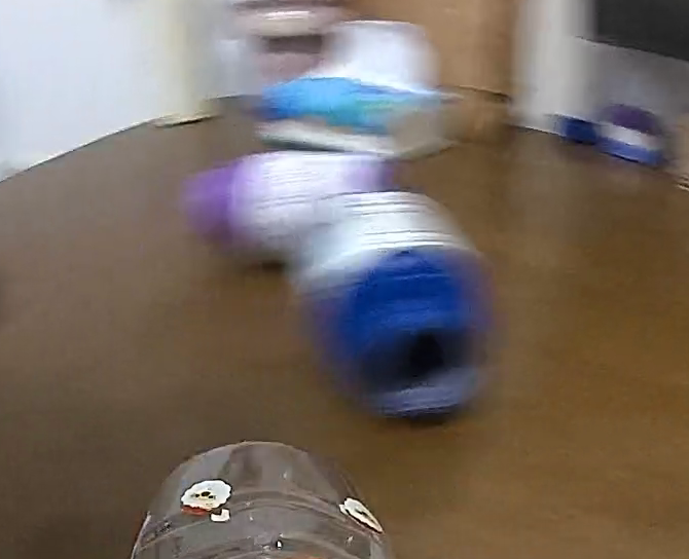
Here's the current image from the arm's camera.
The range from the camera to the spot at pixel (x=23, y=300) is thirty-four centimetres.
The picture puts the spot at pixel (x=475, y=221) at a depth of forty-two centimetres.
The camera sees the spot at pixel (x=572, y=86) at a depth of sixty-five centimetres.
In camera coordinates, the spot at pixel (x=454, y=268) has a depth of twenty-three centimetres.
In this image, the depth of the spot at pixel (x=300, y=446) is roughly twenty-three centimetres.
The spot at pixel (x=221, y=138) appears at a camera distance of sixty-four centimetres.
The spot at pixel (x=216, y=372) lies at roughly twenty-seven centimetres from the camera.
